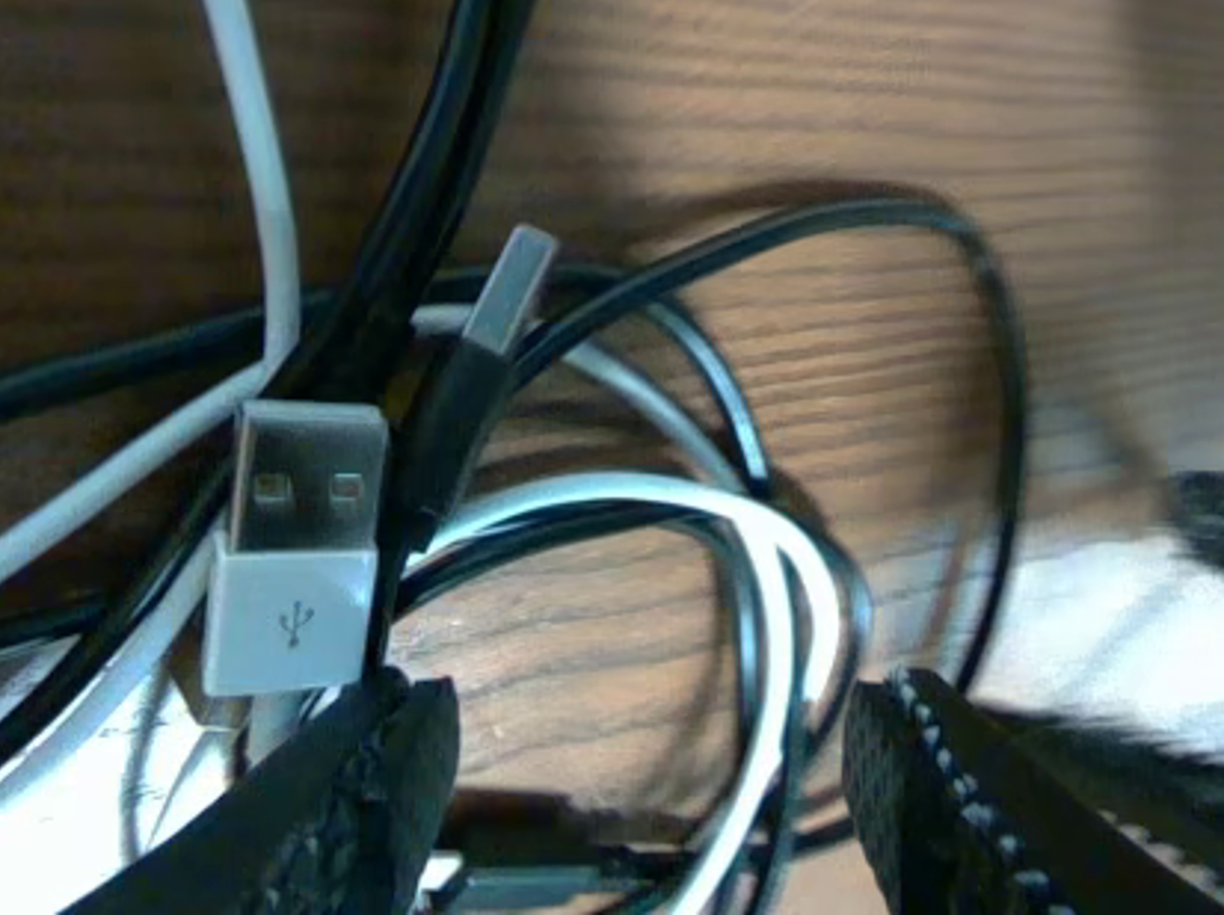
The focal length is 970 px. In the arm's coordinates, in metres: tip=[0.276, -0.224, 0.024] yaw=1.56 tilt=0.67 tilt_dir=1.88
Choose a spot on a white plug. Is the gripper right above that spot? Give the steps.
White plug: pixel (294, 575)
Spot straight below the gripper: (479, 591)
Offset right in the image ≈ -0.027 m
Offset up in the image ≈ 0.016 m
Image right, in the arm's axes = (cos(yaw), sin(yaw)) = (cos(1.56), sin(1.56)) = (0.011, 1.000)
Image up, in the arm's axes = (-sin(yaw), cos(yaw)) = (-1.000, 0.011)
Move = offset right × image right + offset up × image up = -0.027 × (0.011, 1.000) + 0.016 × (-1.000, 0.011) = (-0.016, -0.027) m
Target = tip + move = (0.276, -0.224) + (-0.016, -0.027) = (0.260, -0.251) m
Length of the move = √((-0.016)² + (-0.027)²) = 0.031 m
Lined up (within 0.02 m)? 0.031 ≥ 0.02, so no
